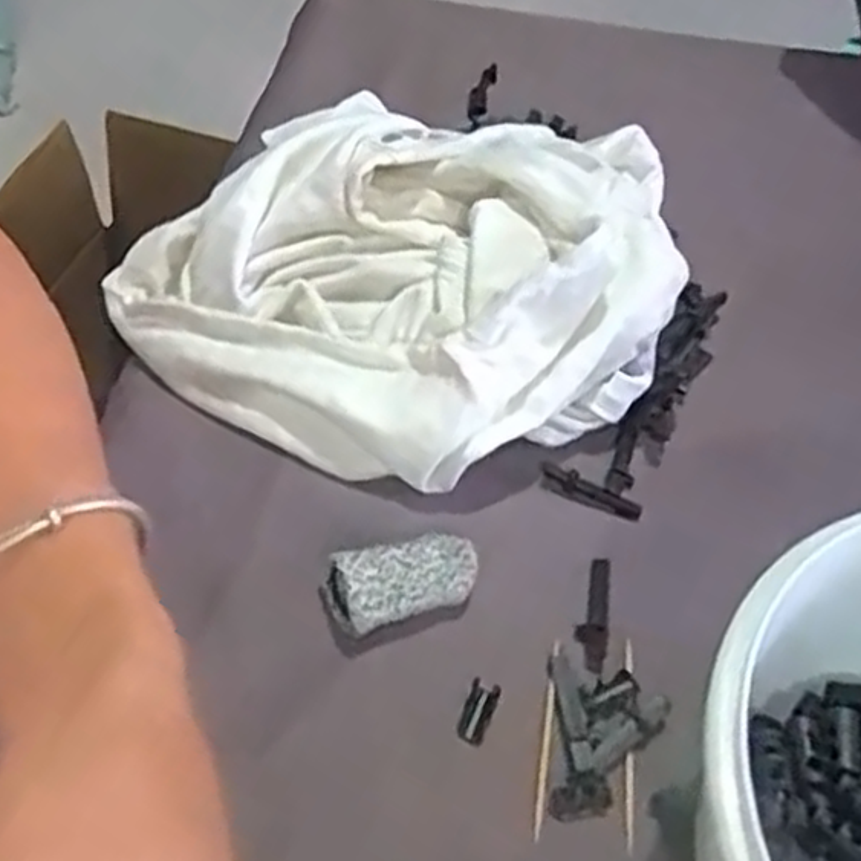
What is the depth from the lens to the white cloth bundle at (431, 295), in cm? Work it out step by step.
Edges: (102, 285), (686, 285)
Actual size parallel to the image plane ≈ 23.3 cm
Apparent size = 686 − 102 = 584 px
Focal length ≈ 1050 px
Distance from the camera = focal length × actual size / apparent size = 1050 × 23.3 / 584 = 41.9 cm
